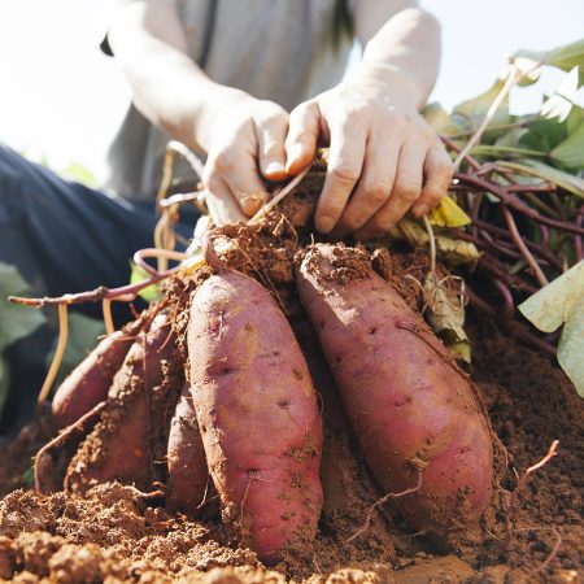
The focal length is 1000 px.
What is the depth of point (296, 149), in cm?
69.9
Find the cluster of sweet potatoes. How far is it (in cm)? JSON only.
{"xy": [275, 404], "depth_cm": 61.2}
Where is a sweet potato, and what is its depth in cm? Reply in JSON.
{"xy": [255, 412], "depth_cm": 61.0}
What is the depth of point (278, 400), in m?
0.613
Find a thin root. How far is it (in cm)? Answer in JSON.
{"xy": [382, 502], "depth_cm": 62.2}
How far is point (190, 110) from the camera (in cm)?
86.3
